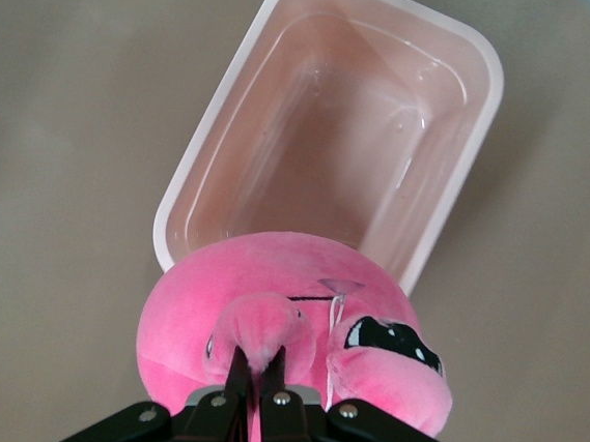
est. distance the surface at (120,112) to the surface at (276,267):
0.425 m
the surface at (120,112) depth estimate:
0.516 m
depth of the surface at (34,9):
0.529 m
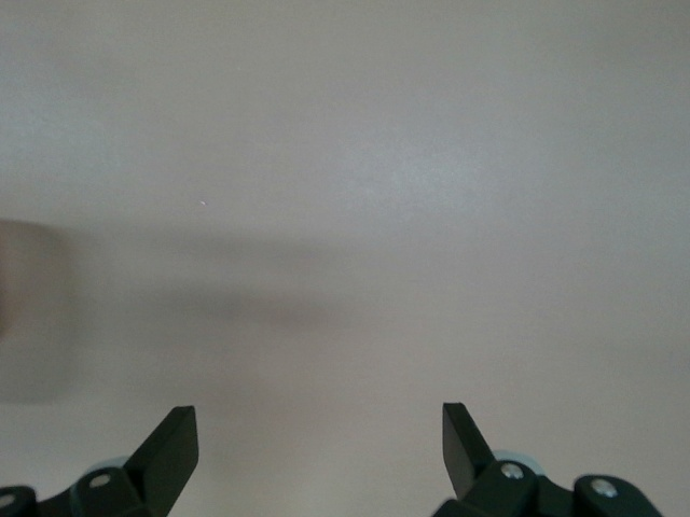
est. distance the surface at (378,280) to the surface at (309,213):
0.128 m
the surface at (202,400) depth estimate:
0.586 m
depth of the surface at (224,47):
0.521 m
